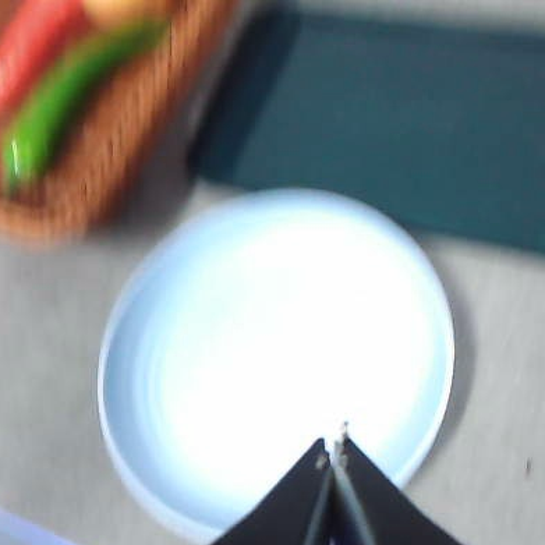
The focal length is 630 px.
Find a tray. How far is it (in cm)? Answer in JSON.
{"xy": [434, 126], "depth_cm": 39.0}
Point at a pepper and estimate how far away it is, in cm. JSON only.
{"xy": [64, 98], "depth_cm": 41.3}
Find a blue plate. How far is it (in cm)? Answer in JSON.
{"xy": [282, 350], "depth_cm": 36.3}
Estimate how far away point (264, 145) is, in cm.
41.0
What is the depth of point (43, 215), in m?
0.351
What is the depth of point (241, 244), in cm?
39.1
